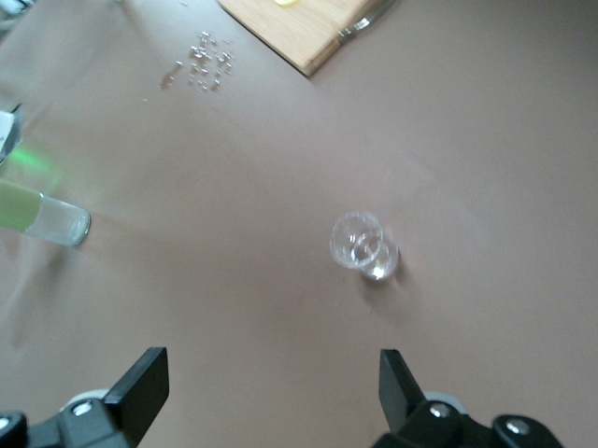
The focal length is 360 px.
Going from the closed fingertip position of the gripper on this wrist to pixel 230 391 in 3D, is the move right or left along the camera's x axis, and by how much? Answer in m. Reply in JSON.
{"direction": "left", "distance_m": 0.065}

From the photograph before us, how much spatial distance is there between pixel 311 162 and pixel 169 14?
1.911 ft

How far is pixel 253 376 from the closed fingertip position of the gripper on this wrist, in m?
0.237

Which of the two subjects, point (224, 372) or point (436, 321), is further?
point (224, 372)

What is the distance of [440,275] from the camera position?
0.319m

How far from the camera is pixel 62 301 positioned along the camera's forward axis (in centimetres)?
59.6

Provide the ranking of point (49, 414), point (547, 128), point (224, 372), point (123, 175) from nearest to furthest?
point (547, 128) < point (224, 372) < point (49, 414) < point (123, 175)

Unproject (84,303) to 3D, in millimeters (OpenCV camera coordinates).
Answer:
(-342, 123, 564)

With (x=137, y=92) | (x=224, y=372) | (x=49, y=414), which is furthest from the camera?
(x=137, y=92)

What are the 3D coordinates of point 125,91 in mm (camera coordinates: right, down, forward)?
(-366, -278, 746)

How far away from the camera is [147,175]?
23.64 inches

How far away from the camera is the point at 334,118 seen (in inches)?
17.47

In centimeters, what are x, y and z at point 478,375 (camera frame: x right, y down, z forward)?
(13.8, 11.7, 27.9)

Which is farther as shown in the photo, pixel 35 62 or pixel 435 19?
pixel 35 62

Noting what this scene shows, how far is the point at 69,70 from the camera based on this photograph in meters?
0.948

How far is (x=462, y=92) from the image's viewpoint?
14.56 inches

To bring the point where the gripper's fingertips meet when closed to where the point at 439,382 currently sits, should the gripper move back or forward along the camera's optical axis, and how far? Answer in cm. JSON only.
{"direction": "forward", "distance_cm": 12.7}

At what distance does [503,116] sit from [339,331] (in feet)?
0.845

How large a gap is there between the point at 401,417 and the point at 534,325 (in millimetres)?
212

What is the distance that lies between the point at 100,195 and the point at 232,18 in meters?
0.398

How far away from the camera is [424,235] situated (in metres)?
0.338

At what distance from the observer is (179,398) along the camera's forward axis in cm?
41.2

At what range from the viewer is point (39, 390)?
0.544 m

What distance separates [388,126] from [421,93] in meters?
0.050

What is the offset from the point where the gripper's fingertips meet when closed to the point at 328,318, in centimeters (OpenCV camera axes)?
(3.7, 3.2, 19.3)

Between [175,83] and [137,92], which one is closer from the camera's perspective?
[175,83]

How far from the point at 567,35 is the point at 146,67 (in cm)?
71.1
